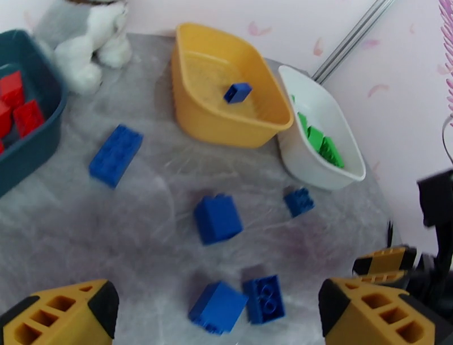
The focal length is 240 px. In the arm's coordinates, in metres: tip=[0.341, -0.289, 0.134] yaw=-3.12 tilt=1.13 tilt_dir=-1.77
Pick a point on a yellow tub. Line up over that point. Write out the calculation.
Yellow tub: at (211, 59)
Where the gripper would land: (160, 305)
Error right in the picture ≈ 0.033 m
Error up in the picture ≈ 0.412 m
Picture right, in the arm's axes = (cos(yaw), sin(yaw)) = (cos(-3.12), sin(-3.12)) = (-1.000, -0.022)
Picture up, in the arm's axes = (-sin(yaw), cos(yaw)) = (0.022, -1.000)
Move = error right × picture right + error up × picture up = 0.033 × (-1.000, -0.022) + 0.412 × (0.022, -1.000) = (-0.024, -0.413) m
Target = tip + move = (0.341, -0.289) + (-0.024, -0.413) = (0.317, -0.702) m
Distance to move = √((-0.024)² + (-0.413)²) = 0.414 m
Lined up before moving (within 0.02 m)? 0.414 ≥ 0.02, so no
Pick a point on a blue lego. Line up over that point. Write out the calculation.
Blue lego: at (216, 311)
Where the gripper would land: (160, 305)
Error right in the picture ≈ 0.041 m
Error up in the picture ≈ -0.004 m
Picture right, in the arm's axes = (cos(yaw), sin(yaw)) = (cos(-3.12), sin(-3.12)) = (-1.000, -0.022)
Picture up, in the arm's axes = (-sin(yaw), cos(yaw)) = (0.022, -1.000)
Move = error right × picture right + error up × picture up = 0.041 × (-1.000, -0.022) + (-0.004) × (0.022, -1.000) = (-0.041, 0.003) m
Target = tip + move = (0.341, -0.289) + (-0.041, 0.003) = (0.300, -0.286) m
Distance to move = √((-0.041)² + 0.003²) = 0.041 m
Lined up before moving (within 0.02 m)? 0.041 ≥ 0.02, so no
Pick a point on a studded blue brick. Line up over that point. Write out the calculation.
Studded blue brick: at (109, 164)
Where the gripper would land: (160, 305)
Error right in the picture ≈ -0.068 m
Error up in the picture ≈ 0.119 m
Picture right, in the arm's axes = (cos(yaw), sin(yaw)) = (cos(-3.12), sin(-3.12)) = (-1.000, -0.022)
Picture up, in the arm's axes = (-sin(yaw), cos(yaw)) = (0.022, -1.000)
Move = error right × picture right + error up × picture up = -0.068 × (-1.000, -0.022) + 0.119 × (0.022, -1.000) = (0.071, -0.118) m
Target = tip + move = (0.341, -0.289) + (0.071, -0.118) = (0.412, -0.407) m
Distance to move = √(0.071² + (-0.118)²) = 0.138 m
Lined up before moving (within 0.02 m)? 0.138 ≥ 0.02, so no
